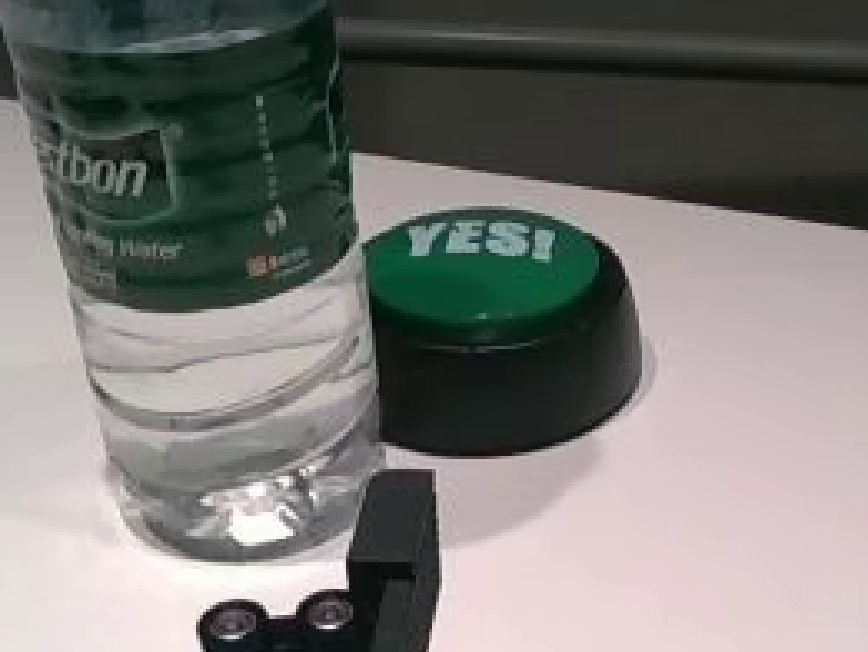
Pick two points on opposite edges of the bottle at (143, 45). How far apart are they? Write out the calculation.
Physical span ≈ 5.7 cm
Edge pixels: (16, 63), (329, 19)
Span in pixels = √((329 − 16)² + (63 − 19)²) = 316 px
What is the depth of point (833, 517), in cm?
31.7
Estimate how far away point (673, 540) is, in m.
0.31
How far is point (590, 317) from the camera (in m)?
0.34
